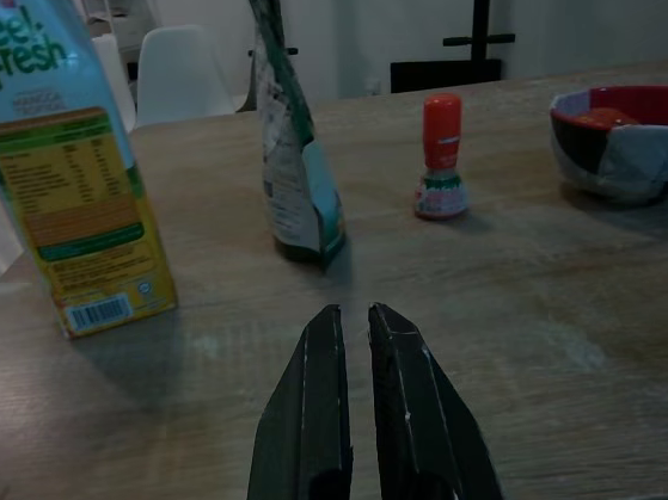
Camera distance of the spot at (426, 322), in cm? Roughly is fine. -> 27 centimeters
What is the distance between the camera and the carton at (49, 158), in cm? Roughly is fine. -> 23 centimeters
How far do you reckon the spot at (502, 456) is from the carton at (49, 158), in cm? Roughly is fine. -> 25 centimeters
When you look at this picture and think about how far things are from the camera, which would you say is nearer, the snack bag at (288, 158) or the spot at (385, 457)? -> the spot at (385, 457)
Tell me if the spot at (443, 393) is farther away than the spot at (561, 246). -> no
